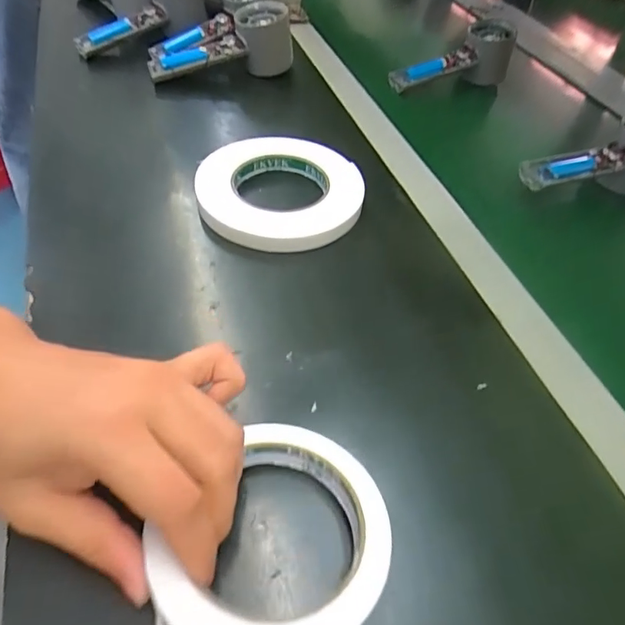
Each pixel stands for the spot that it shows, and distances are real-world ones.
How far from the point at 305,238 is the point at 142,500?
0.224 m

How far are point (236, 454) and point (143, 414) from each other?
47mm

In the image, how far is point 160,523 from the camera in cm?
17.6

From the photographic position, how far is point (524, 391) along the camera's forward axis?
0.943 feet

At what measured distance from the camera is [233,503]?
0.200m

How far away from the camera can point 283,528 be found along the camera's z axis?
0.239 m

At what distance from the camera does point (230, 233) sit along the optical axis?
35.3cm

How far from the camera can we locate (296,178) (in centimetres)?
42.3

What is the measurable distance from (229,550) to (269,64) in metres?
0.485

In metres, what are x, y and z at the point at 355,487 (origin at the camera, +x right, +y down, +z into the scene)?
(0.020, 0.084, 0.227)

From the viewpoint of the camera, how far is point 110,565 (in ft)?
0.617

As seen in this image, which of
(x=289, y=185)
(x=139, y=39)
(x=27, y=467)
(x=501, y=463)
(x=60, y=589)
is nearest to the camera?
(x=27, y=467)

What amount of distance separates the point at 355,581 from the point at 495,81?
590mm

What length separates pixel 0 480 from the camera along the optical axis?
179 mm

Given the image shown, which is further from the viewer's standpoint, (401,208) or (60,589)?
(401,208)

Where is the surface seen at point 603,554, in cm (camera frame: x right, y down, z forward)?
(14.5, 12.0, 23.4)

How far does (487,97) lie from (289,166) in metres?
0.338

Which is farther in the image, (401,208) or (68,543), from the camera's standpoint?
(401,208)

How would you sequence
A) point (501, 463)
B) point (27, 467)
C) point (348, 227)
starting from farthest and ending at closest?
point (348, 227) → point (501, 463) → point (27, 467)

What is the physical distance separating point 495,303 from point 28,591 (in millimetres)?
317

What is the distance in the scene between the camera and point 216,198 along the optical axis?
368mm

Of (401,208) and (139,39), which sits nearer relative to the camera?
(401,208)

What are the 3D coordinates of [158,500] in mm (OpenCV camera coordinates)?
(-57, 70, 175)
